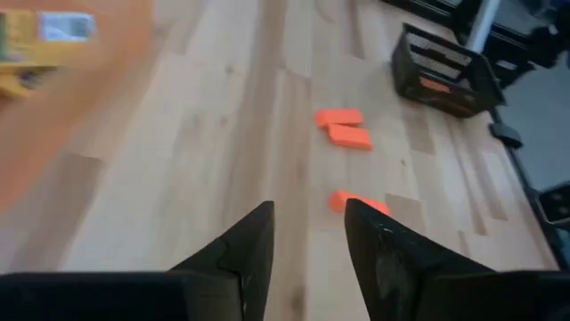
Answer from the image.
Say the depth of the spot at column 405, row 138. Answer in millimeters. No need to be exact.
~372 mm
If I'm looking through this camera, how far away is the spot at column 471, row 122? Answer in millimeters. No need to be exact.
~443 mm
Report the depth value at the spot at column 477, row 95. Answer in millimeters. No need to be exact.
~393 mm
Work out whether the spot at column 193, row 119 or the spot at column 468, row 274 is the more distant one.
The spot at column 193, row 119
